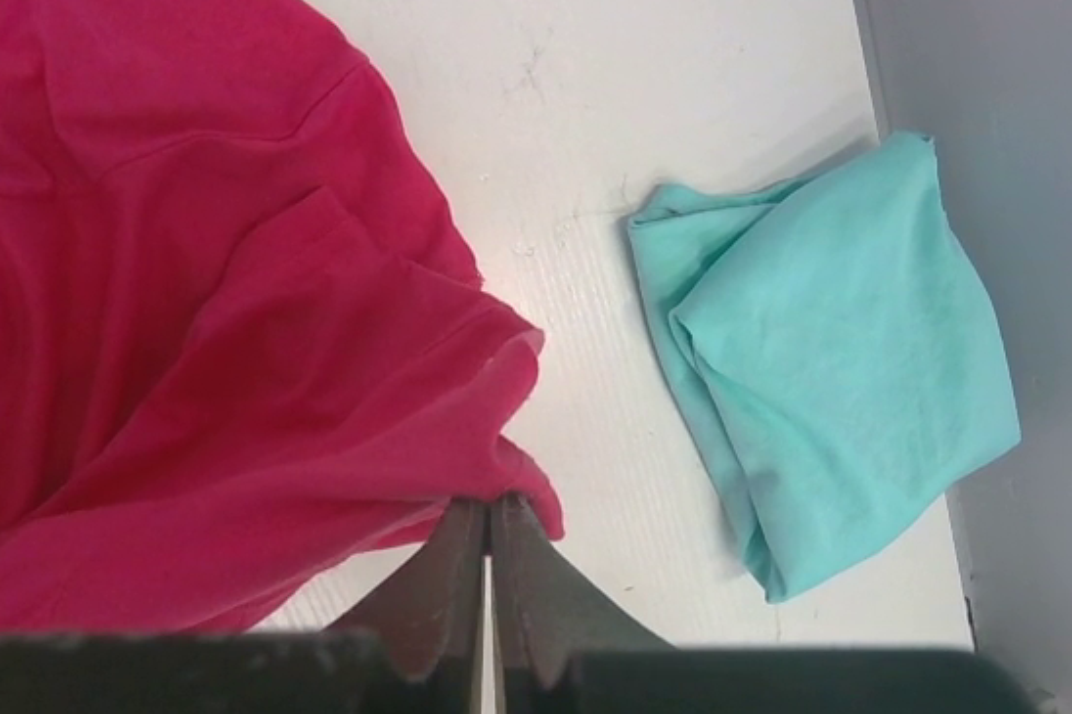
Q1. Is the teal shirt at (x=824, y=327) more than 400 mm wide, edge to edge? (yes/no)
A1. no

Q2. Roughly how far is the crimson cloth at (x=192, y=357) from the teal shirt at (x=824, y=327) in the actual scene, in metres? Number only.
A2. 0.29

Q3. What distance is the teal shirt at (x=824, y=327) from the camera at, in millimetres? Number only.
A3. 379

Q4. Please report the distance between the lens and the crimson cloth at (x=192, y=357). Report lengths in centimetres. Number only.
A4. 29

